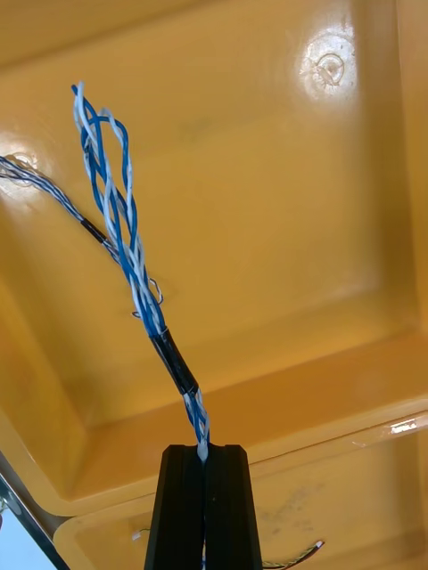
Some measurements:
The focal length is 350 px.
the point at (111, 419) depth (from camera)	30.2 centimeters
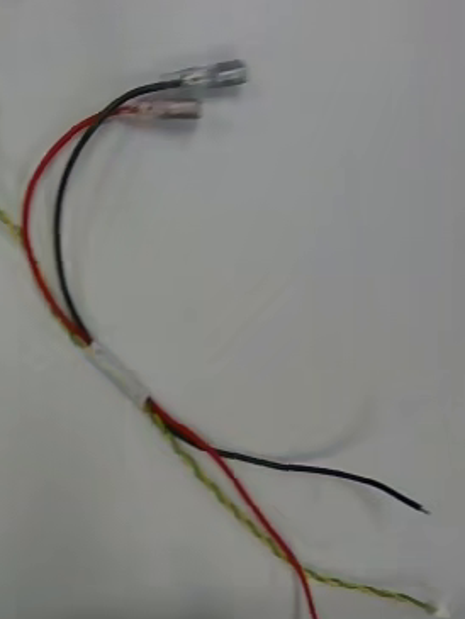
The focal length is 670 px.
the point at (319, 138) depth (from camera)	19.4 centimeters
